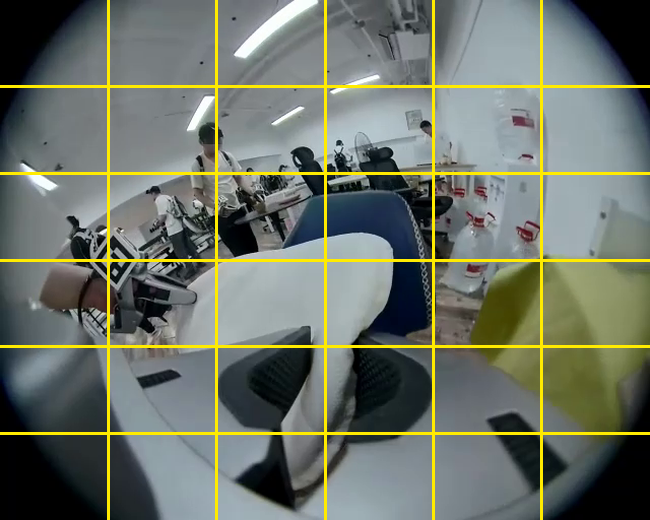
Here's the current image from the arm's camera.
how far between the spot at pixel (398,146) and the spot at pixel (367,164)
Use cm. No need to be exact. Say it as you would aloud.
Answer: Four hundred twenty-nine centimetres
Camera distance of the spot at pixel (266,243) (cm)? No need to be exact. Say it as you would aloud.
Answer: Two hundred ninety-nine centimetres
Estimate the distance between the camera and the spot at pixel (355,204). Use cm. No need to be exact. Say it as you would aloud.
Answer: Thirty-four centimetres
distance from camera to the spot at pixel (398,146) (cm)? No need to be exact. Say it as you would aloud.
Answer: Four hundred twenty-seven centimetres
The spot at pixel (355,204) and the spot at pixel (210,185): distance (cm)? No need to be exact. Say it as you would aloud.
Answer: One hundred fifty-three centimetres
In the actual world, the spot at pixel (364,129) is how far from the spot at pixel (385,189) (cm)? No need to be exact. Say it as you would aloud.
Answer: Four hundred seventy-one centimetres
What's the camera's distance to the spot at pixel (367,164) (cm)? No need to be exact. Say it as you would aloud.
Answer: One hundred fifty-two centimetres
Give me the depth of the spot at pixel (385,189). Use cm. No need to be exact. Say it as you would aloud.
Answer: One hundred forty-five centimetres
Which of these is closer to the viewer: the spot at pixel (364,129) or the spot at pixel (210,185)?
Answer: The spot at pixel (210,185)
